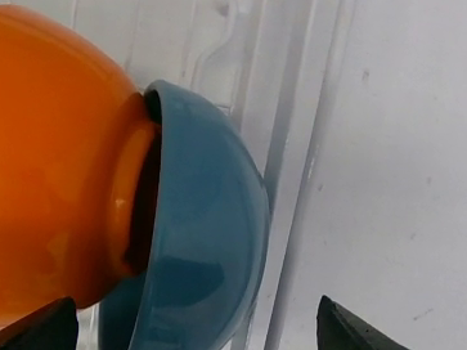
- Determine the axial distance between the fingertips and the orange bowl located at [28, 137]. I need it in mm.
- 33 millimetres
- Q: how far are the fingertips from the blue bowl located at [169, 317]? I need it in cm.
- 0.8 centimetres
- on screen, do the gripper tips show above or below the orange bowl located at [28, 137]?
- Below
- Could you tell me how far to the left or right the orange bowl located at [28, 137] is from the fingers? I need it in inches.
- Left: 1.8 inches
